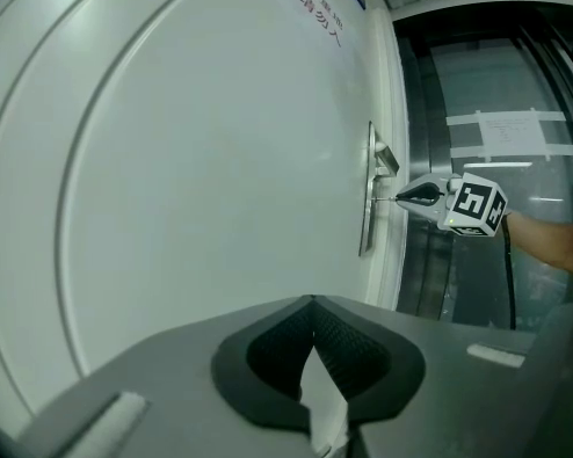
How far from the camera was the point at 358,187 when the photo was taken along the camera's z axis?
1.112 ft

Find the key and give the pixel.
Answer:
[389,198]

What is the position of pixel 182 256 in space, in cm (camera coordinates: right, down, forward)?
(-8.9, 2.5, 14.3)

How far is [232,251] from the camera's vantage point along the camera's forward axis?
17.3cm

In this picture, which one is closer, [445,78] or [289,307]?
[289,307]

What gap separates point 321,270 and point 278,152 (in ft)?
0.622

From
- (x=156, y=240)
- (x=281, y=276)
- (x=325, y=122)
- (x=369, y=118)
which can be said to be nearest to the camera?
(x=156, y=240)

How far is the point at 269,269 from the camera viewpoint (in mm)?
206

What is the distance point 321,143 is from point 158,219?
0.761 feet

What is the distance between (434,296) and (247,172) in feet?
2.864

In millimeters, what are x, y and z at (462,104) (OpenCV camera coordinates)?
(865, -619, 478)

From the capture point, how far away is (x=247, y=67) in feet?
0.488

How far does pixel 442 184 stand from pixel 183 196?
384 mm

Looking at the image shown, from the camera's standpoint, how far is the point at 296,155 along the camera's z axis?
0.215m

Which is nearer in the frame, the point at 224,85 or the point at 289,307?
the point at 289,307

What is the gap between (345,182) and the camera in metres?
0.301

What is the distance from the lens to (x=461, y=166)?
0.523m

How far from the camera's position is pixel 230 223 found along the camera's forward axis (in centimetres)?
16.9
